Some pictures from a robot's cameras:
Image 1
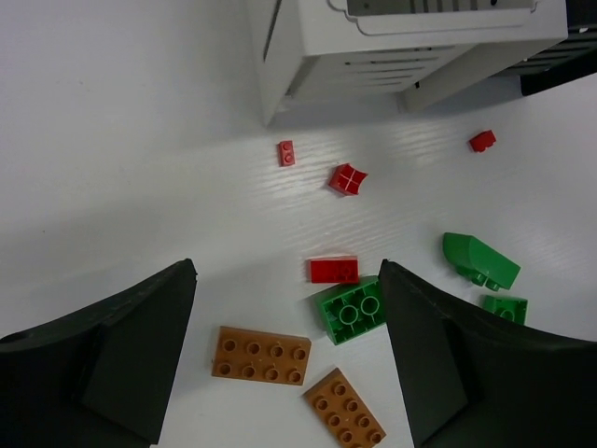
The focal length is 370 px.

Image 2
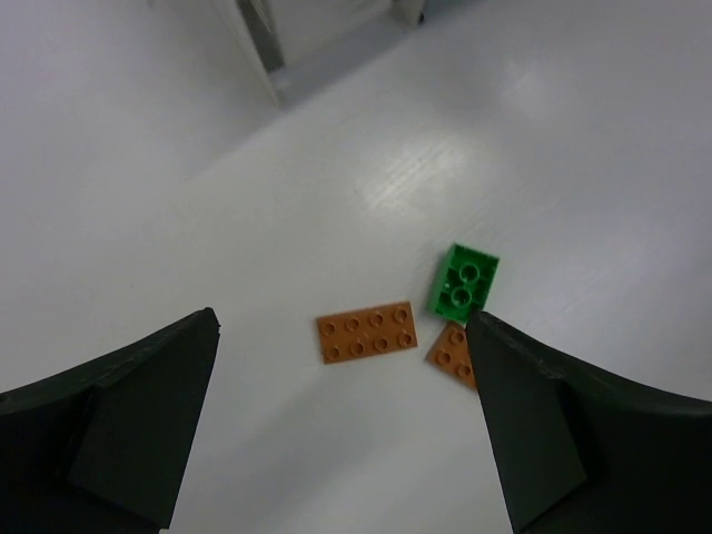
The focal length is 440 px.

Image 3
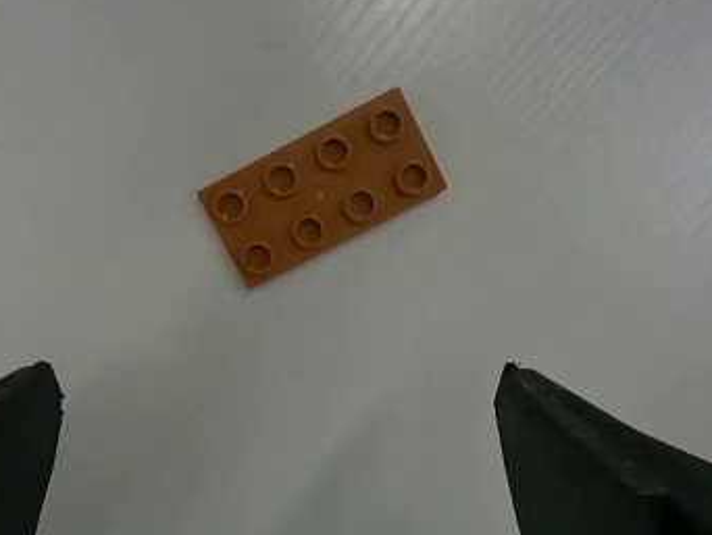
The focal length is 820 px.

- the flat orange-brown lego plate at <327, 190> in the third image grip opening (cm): 3
